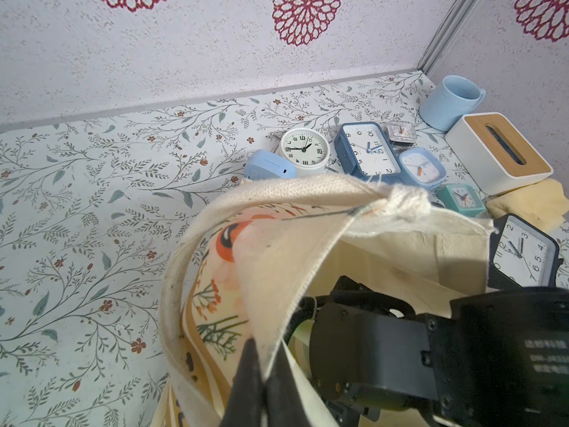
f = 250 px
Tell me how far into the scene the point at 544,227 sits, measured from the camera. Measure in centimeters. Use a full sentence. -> From the lens, the point at 544,227 is about 53.2cm away.
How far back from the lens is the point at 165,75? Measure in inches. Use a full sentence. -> From the lens, the point at 165,75 is about 21.0in away.
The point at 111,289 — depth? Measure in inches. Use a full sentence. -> From the lens, the point at 111,289 is about 14.4in away.
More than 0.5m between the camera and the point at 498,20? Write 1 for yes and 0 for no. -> 1
